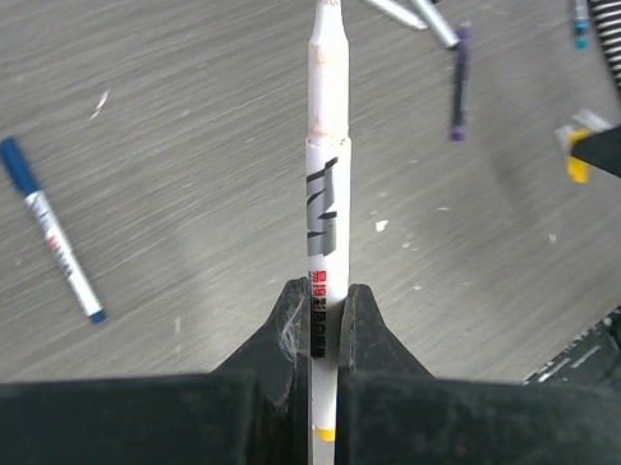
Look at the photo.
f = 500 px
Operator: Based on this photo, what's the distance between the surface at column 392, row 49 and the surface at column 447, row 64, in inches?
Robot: 2.3 inches
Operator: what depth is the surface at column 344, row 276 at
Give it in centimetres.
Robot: 12.4 centimetres
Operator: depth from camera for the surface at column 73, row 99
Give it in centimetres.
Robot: 37.0 centimetres
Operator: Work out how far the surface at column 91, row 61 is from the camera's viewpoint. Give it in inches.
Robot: 14.8 inches
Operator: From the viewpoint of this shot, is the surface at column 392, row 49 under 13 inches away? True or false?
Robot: False
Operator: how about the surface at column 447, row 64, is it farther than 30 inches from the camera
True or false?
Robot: False
